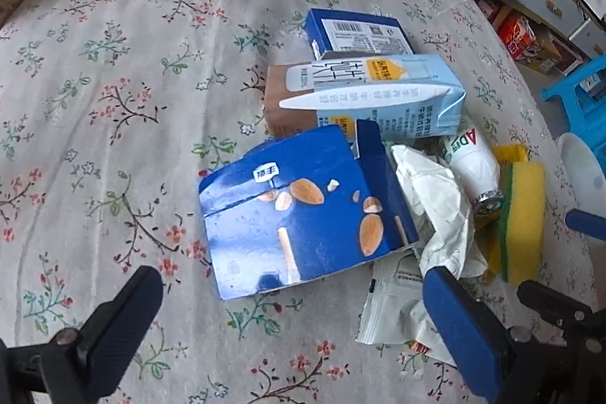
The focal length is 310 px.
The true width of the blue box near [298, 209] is 7.1 centimetres.
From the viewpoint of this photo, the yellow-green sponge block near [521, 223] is 15.2 centimetres away.
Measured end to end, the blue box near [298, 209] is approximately 10.2 centimetres.
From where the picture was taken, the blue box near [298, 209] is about 14.9 centimetres away.
